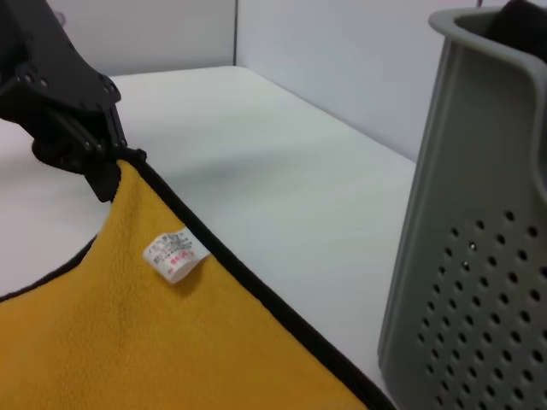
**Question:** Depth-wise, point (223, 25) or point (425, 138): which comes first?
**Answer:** point (425, 138)

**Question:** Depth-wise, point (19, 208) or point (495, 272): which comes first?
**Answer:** point (495, 272)

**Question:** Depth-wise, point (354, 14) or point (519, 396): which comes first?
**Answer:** point (519, 396)

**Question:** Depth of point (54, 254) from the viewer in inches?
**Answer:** 13.9

